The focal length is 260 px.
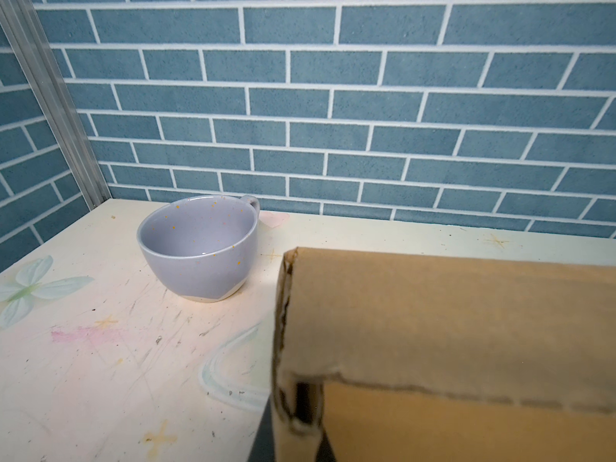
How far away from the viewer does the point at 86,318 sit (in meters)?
0.254

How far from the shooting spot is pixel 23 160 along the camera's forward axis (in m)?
0.376

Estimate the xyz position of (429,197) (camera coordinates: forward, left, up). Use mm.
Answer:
(456, -201, 50)

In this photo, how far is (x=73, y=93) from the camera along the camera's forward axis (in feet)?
1.355

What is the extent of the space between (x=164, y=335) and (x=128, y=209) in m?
0.302

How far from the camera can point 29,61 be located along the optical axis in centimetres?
36.1

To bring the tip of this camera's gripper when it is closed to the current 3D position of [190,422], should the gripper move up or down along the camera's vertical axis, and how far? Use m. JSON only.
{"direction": "down", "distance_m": 0.082}

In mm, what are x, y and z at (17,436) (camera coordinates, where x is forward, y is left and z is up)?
(165, 214, -141)

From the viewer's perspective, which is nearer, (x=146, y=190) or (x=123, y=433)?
(x=123, y=433)

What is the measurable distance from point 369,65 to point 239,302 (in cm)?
33.5

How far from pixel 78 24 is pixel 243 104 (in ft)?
0.816

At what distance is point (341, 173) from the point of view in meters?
0.449

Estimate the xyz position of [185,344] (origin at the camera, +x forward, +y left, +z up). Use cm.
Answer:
(23.8, 12.0, -10.4)

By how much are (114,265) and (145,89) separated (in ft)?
0.864

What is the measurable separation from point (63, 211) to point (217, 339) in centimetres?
42.2

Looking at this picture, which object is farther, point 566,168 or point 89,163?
point 89,163

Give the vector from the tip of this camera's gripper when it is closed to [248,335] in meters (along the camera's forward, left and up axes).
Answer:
(0.159, 0.053, -0.042)

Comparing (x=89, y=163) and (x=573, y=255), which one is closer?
(x=573, y=255)

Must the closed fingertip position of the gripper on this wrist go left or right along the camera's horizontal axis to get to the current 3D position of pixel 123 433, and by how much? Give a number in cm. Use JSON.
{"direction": "left", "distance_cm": 13.1}

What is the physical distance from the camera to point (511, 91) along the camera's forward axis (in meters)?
0.373

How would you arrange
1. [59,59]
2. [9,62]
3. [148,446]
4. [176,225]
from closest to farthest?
[148,446] < [176,225] < [9,62] < [59,59]

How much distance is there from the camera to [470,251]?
384mm

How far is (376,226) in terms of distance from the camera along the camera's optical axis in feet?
1.421

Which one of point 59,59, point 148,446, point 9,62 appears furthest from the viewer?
point 59,59

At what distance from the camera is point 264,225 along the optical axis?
1.391ft

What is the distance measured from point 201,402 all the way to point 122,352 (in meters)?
0.097

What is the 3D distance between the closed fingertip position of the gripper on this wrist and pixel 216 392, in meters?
0.151
